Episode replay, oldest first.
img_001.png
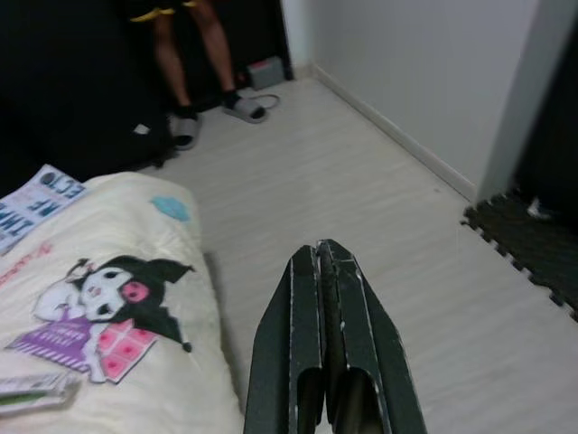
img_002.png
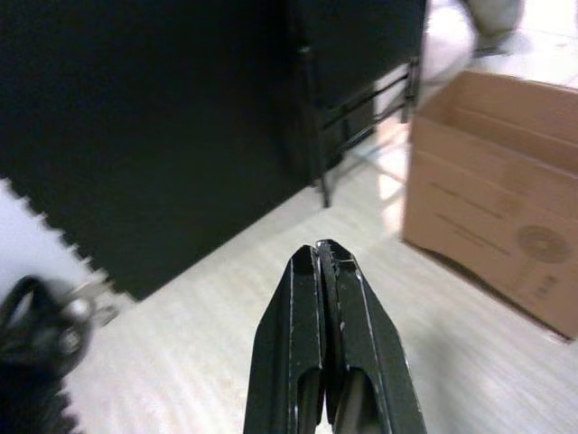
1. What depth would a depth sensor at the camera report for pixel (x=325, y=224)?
~1045 mm
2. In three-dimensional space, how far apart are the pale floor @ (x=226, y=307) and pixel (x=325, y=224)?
~350 mm
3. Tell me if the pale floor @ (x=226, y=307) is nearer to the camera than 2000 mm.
Yes
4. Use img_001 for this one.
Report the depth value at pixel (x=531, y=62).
~826 mm
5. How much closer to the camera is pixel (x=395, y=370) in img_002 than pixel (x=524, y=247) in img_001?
907 mm
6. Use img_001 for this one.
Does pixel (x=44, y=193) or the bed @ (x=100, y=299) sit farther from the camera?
Pixel (x=44, y=193)
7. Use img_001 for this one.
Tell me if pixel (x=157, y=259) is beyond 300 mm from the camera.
Yes
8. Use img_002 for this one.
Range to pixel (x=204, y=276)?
~1011 mm
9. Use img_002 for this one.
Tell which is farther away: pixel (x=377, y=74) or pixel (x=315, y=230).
Pixel (x=315, y=230)
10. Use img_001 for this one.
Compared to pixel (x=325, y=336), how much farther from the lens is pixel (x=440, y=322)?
~826 mm
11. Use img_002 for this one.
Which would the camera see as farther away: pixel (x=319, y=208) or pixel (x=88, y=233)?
Pixel (x=319, y=208)
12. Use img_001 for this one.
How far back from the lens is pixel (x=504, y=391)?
~797 mm
